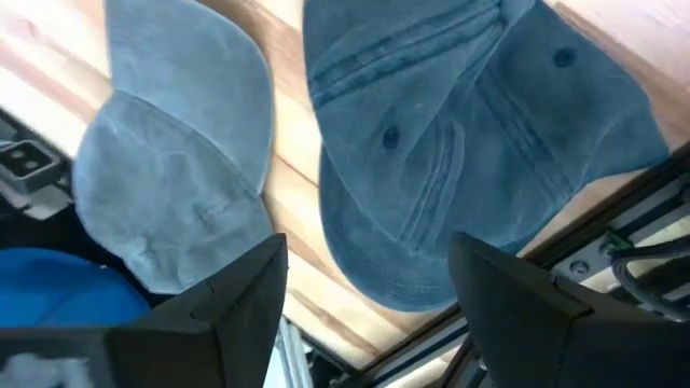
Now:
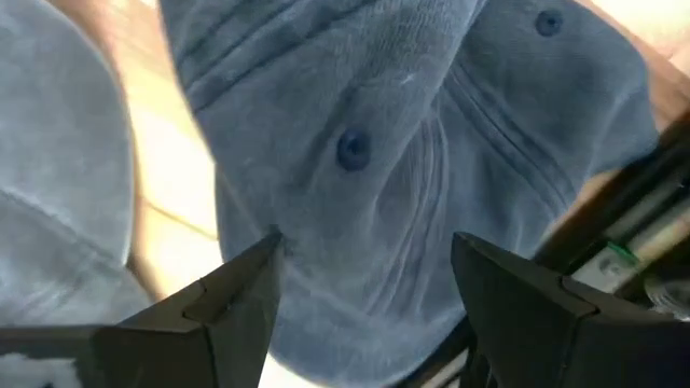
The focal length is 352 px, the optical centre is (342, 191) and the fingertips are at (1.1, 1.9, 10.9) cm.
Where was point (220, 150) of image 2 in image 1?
[325, 129]
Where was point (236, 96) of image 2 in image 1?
[336, 103]
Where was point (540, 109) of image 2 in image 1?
[552, 120]
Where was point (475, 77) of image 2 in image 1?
[508, 92]
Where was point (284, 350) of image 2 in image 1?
[350, 267]
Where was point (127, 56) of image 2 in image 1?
[278, 59]
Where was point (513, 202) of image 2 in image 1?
[518, 185]
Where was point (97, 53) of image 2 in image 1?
[262, 57]
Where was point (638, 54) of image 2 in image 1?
[640, 87]
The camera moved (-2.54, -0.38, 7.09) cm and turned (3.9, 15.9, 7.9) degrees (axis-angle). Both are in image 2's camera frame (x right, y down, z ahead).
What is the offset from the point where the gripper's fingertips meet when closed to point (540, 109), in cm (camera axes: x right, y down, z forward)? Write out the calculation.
Same point in image 1: (552, 120)
Lens distortion: small
With the camera's turn undone = (552, 120) rotated by (-3.9, -15.9, -7.9) degrees = (426, 132)
Shift in x = 426 − 540 = -114 px
Pixels from centre = 426 − 342 = 84 px
Depth = (focal length × move right − pixels from centre × move ahead) / shift = (352 × (-2.54) − 84 × 7.09) / (-114) = (-894.08 − 595.56) / (-114) = -1489.64 / (-114) = 13.1 cm
Right of the camera = (x − centre x) × depth / focal length = (540 − 342) × 13.1 / 352 = 7.4 cm
Down from the camera = (y − centre y) × depth / focal length = (109 − 191) × 13.1 / 352 = -3.1 cm
Offset = (right, down, depth) − fingertips = (7.4, -3.1, 13.1) − (1.1, 1.9, 10.9) = (6.3, -5.0, 2.2) cm
Would the fingertips close on that exact spot? no
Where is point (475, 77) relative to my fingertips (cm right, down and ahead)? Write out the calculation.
Same point in image 1: (508, 92)
Lens distortion: small
With the camera's turn undone = (508, 92) rotated by (-3.9, -15.9, -7.9) degrees = (387, 111)
Shift in x = 387 − 475 = -88 px
Pixels from centre = 387 − 342 = 45 px
Depth = (focal length × move right − pixels from centre × move ahead) / shift = (352 × (-2.54) − 45 × 7.09) / (-88) = (-894.08 − 319.05) / (-88) = -1213.13 / (-88) = 13.8 cm
Right of the camera = (x − centre x) × depth / focal length = (475 − 342) × 13.8 / 352 = 5.2 cm
Down from the camera = (y − centre y) × depth / focal length = (77 − 191) × 13.8 / 352 = -4.5 cm
Offset = (right, down, depth) − fingertips = (5.2, -4.5, 13.8) − (1.1, 1.9, 10.9) = (4.1, -6.4, 2.9) cm
Would the fingertips close on that exact spot? no
